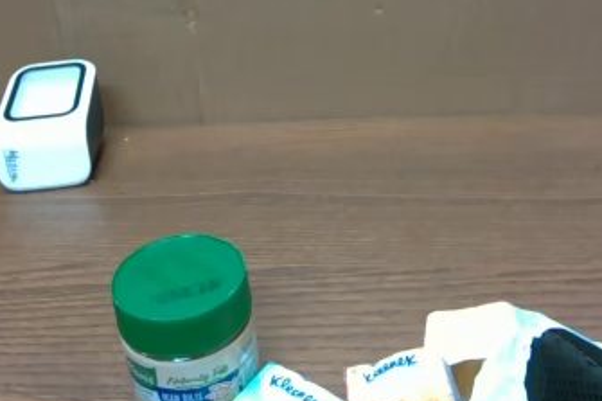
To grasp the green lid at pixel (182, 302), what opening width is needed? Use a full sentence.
To grasp the green lid at pixel (182, 302), the gripper must open about 59 millimetres.
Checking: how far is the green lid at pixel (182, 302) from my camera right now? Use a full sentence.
By my estimate, the green lid at pixel (182, 302) is 259 millimetres from the camera.
